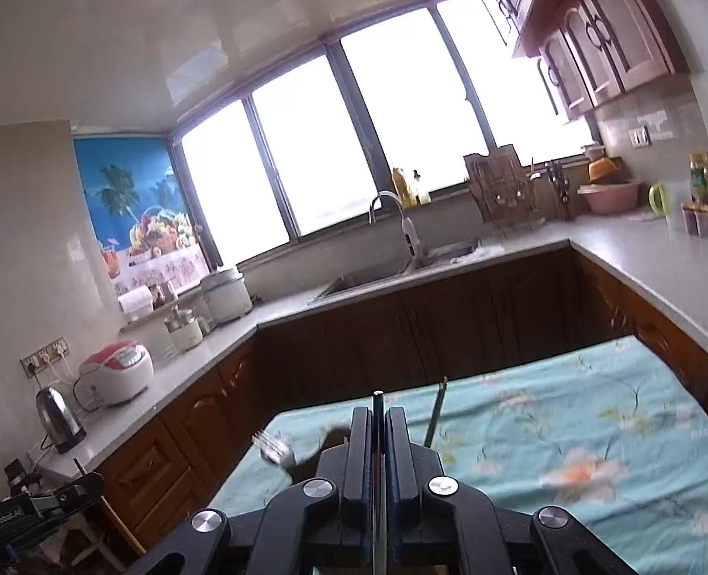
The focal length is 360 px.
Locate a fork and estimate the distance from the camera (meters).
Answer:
(272, 446), 0.338 meters

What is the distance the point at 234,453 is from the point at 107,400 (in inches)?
22.33

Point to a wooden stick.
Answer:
[435, 409]

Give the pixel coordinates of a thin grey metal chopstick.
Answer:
(378, 541)

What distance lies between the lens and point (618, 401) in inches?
15.54

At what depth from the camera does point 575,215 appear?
57.58 inches

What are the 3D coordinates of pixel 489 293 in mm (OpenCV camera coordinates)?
(517, 15, 1320)

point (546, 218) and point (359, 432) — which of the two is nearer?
point (359, 432)

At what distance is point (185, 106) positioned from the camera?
2.062m

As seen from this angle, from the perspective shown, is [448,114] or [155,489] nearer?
[155,489]

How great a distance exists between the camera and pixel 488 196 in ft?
5.081

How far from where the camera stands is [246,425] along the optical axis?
55.69 inches

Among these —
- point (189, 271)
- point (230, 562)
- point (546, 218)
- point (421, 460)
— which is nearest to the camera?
point (230, 562)

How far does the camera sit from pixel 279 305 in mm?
1869

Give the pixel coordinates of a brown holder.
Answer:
(331, 439)

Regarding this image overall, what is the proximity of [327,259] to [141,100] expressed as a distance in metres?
1.548

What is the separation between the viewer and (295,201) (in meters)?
2.246

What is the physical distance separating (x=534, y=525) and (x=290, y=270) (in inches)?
86.29

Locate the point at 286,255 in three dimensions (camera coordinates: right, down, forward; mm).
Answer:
(-412, -202, 2185)

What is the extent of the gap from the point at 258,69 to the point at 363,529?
2507mm

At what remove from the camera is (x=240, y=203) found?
2342 millimetres
